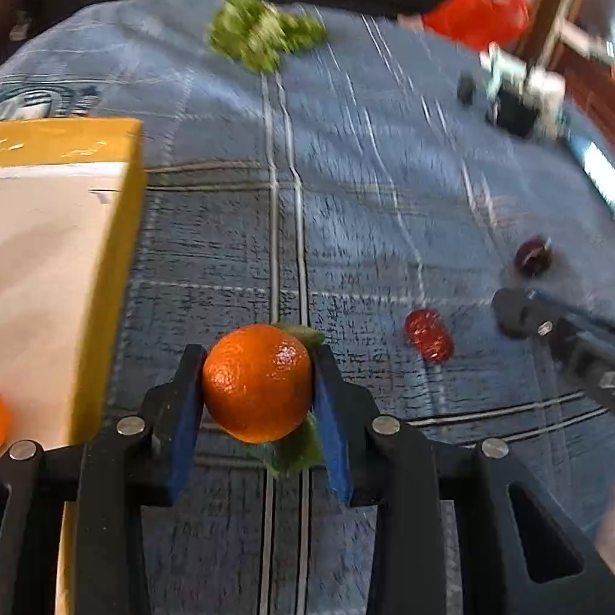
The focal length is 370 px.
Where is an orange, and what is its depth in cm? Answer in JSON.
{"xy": [258, 373], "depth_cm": 10.0}
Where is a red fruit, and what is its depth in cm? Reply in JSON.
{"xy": [425, 327], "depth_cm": 16.7}
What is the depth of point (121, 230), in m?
0.167
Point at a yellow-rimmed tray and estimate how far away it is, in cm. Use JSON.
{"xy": [29, 211], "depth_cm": 19.9}
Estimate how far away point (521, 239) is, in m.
0.225
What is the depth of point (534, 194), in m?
0.263
